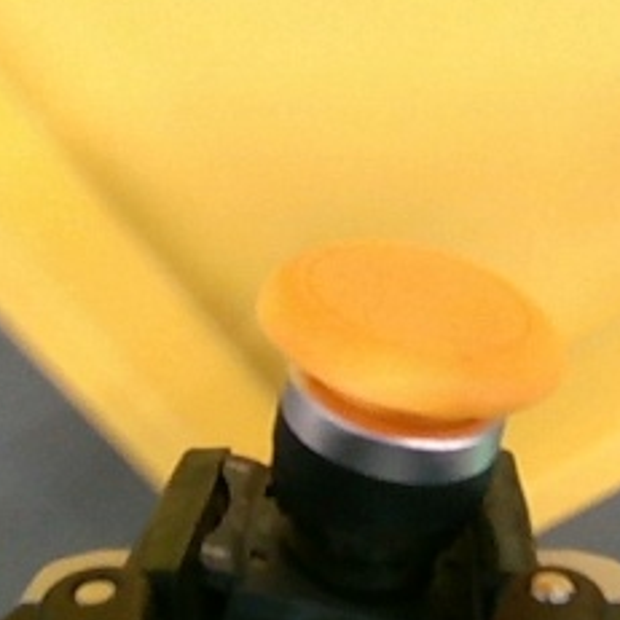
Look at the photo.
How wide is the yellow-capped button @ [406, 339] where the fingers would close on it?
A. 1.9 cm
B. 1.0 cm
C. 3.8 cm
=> C. 3.8 cm
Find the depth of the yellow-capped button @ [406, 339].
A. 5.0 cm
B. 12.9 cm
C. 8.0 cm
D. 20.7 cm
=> B. 12.9 cm
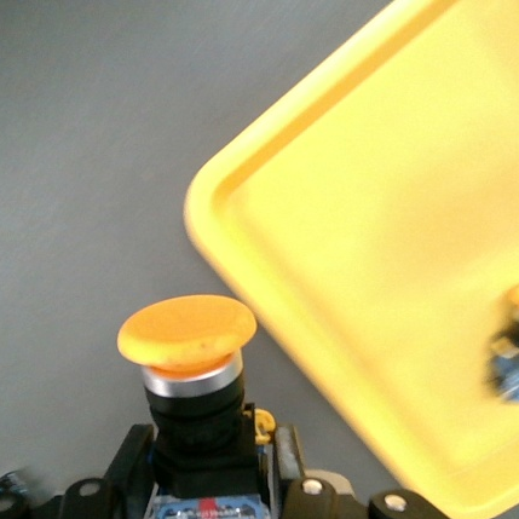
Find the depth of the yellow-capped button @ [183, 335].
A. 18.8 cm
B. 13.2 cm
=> B. 13.2 cm
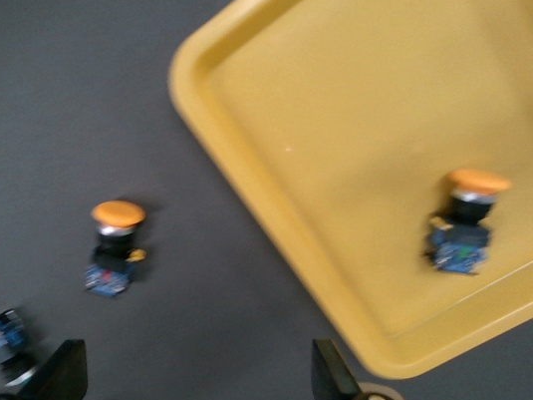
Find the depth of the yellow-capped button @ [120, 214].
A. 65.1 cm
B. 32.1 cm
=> B. 32.1 cm
